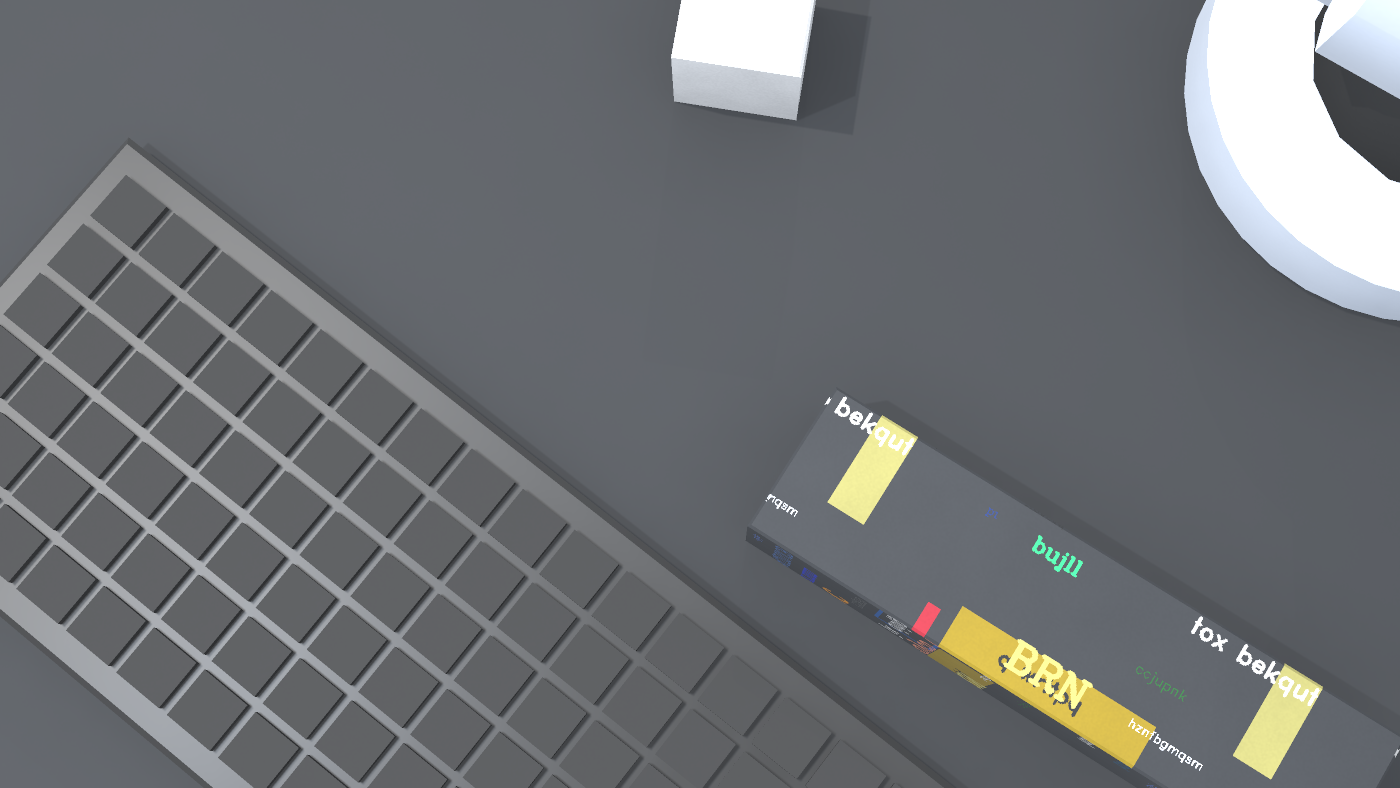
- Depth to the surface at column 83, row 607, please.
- About 533 millimetres
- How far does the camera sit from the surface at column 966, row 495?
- About 515 millimetres
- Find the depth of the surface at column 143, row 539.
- About 533 millimetres
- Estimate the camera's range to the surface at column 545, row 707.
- About 523 millimetres
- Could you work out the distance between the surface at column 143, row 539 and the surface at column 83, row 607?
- About 26 millimetres
